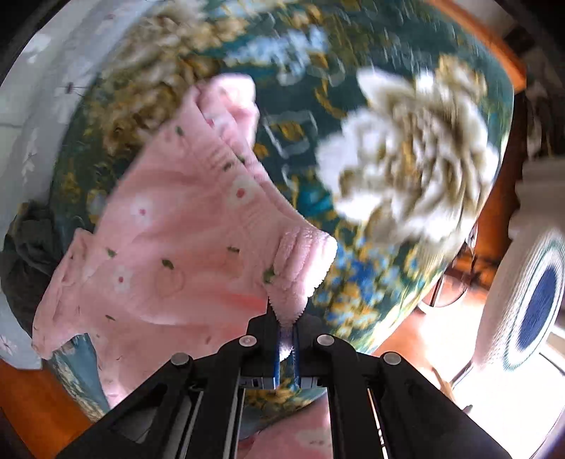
Range to the surface at [419, 212], in centimeters? Roughly is fine.
22 cm
What's the depth to the surface at [401, 85], in centimeters? Roughly is fine.
20 cm
How far away does the surface at [177, 73] sit from the point where this was shot, in centimeters? Roughly is fine.
24 cm
How much distance lies between the surface at [419, 212] and the surface at [423, 231], point to point, in centimeters? Roughly is fine.
2 cm
